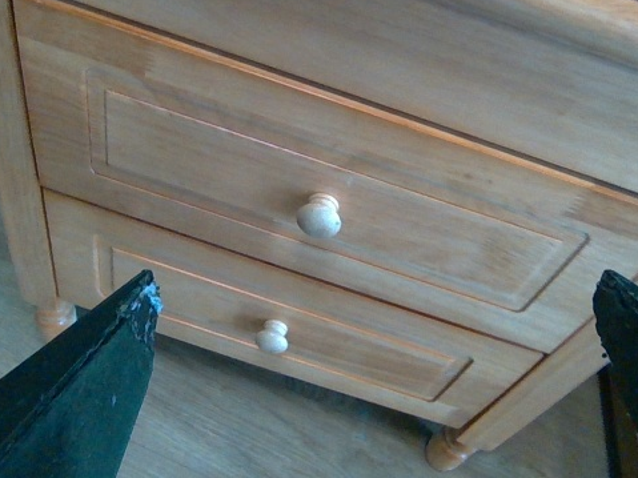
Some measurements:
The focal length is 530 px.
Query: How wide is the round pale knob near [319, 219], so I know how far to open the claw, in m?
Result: 0.023
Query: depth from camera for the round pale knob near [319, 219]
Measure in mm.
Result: 294
